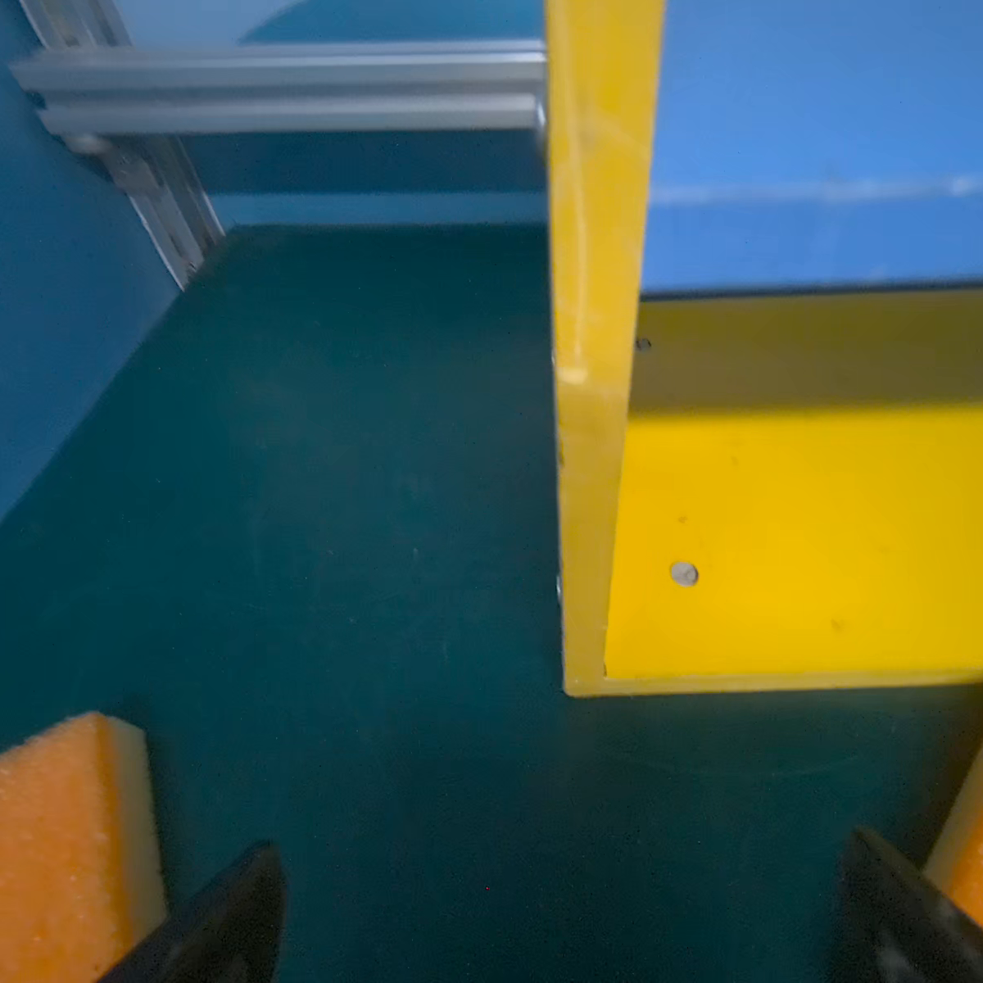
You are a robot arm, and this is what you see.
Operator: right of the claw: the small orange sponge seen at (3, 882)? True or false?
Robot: False
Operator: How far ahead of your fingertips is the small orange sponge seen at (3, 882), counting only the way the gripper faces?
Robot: 1in more.
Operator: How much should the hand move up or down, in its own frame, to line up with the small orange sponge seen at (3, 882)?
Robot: The gripper should go 2in down.
